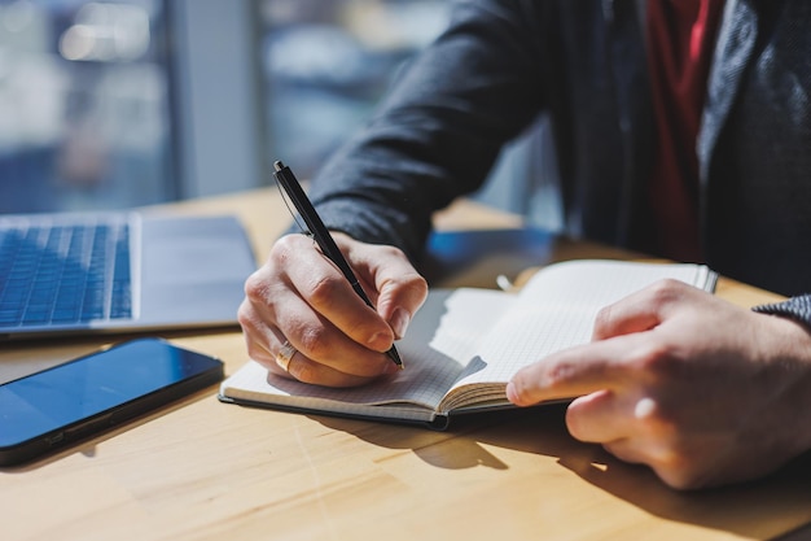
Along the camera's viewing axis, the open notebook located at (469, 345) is 70.3 cm out.
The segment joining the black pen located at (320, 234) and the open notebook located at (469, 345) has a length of 10.2 cm.
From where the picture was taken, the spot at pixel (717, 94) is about 88.0 cm away.
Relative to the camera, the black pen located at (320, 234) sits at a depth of 67.3 cm.
